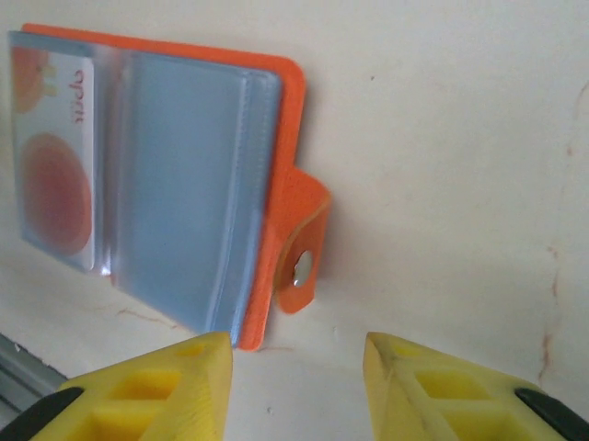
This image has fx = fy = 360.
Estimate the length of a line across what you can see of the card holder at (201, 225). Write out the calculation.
True size ~ 9.9 cm
Edges: (145, 302), (180, 44)
Size in pixels = sqrt((180 - 145)**2 + (302 - 44)**2) = 260 px
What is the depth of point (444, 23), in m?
0.090
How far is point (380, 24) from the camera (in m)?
0.097
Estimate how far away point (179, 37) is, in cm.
12.6
